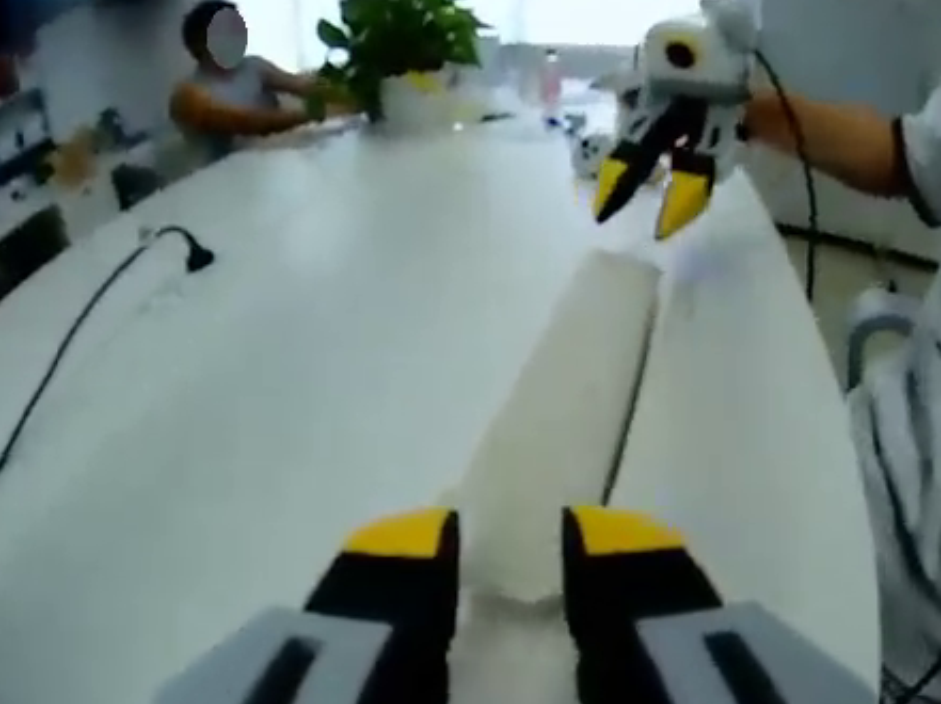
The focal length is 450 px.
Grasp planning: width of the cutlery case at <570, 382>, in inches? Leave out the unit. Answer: 2.3
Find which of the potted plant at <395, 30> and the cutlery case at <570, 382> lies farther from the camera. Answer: potted plant
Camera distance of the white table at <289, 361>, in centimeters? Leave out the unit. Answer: 27.7
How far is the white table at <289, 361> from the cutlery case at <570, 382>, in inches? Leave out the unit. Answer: 7.4
